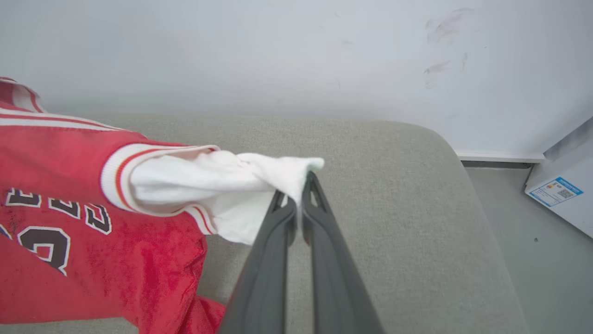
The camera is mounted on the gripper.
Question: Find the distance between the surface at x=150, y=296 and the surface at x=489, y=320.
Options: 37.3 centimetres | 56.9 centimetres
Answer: 37.3 centimetres

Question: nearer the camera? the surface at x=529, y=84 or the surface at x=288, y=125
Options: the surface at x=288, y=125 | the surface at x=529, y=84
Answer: the surface at x=288, y=125

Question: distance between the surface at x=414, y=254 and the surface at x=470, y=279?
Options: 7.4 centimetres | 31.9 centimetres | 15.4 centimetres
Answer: 7.4 centimetres

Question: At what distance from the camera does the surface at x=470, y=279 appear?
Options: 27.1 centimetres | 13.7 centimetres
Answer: 27.1 centimetres

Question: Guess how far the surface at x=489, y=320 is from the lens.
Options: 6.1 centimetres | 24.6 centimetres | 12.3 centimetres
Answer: 24.6 centimetres

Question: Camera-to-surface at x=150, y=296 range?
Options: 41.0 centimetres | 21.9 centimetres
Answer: 21.9 centimetres

